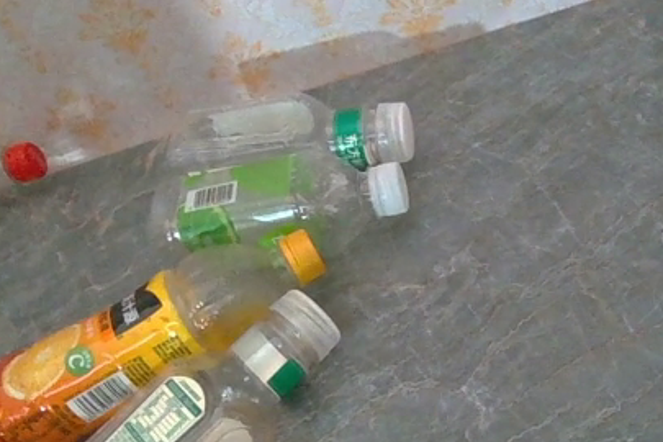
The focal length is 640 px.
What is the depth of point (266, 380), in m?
0.331
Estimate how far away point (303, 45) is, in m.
0.502
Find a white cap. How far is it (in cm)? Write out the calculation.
Pixel: (388, 193)
Edges: (382, 164), (393, 215)
Span in pixels = sqrt((393 - 382)^2 + (215 - 164)^2) = 52 px
Physical span: about 3.2 cm
Depth = focal length * physical span / span in pixels = 640 * 3.2 / 52 = 39.4 cm
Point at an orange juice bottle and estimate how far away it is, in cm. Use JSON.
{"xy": [51, 393], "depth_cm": 33.9}
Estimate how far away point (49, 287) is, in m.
0.465
